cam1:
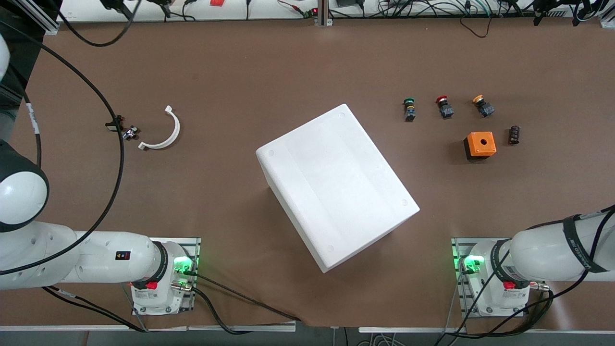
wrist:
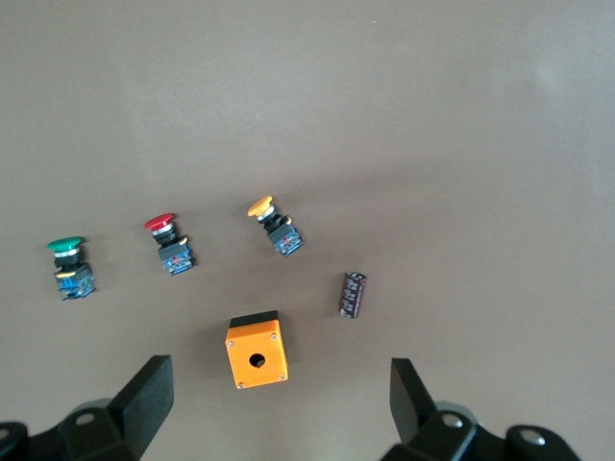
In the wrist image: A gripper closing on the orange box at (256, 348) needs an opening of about 77 mm.
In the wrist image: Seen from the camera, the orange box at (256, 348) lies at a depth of 498 mm.
